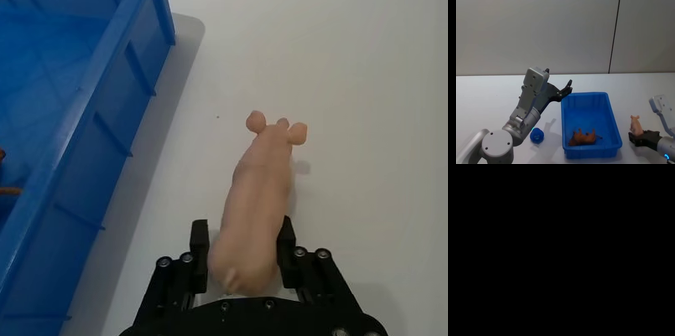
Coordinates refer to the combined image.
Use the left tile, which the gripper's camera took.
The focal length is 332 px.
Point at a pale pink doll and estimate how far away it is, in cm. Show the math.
Location: (258, 189)
Edges: (226, 198), (286, 213)
Size in the image = sqrt((286 - 226)^2 + (213 - 198)^2) = 62 px
Physical size ≈ 2.9 cm
Depth = focal length * physical size / size in the image = 332 * 2.9 / 62 = 15.5 cm
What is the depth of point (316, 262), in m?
0.143
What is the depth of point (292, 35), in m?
0.252
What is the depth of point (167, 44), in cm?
24.4
